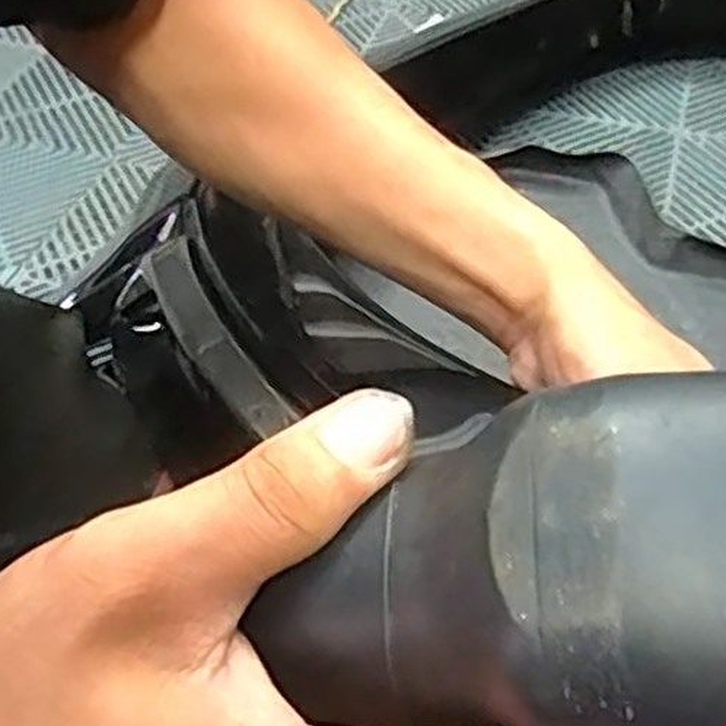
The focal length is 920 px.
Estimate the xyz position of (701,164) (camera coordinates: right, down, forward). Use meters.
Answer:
(0.376, -0.219, 1.005)

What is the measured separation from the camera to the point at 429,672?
0.170 metres

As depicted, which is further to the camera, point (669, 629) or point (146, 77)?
point (146, 77)

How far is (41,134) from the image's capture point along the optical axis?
3.483ft

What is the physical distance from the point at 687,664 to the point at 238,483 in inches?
3.41

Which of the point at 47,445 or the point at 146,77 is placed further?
the point at 47,445

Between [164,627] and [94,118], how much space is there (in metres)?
0.980

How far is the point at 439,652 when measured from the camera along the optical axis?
0.167m

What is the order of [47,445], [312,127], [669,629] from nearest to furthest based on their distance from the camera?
[669,629] < [312,127] < [47,445]

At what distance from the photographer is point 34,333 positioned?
1.651 feet

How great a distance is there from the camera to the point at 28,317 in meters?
0.504

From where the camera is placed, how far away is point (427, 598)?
0.168 metres

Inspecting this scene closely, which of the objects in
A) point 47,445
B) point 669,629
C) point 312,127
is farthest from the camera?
point 47,445

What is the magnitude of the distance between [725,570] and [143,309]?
533 mm

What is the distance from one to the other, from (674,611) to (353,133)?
26.4 cm

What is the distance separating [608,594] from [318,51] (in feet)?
0.932

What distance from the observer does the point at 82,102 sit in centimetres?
107.4

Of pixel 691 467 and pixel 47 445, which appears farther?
pixel 47 445

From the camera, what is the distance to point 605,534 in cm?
14.7

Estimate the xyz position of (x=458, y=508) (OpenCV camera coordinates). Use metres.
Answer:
(0.018, 0.027, 0.170)

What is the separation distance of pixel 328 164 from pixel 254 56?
50 mm

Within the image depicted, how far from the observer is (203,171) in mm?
389

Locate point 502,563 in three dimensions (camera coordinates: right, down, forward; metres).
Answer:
(0.024, 0.034, 0.155)
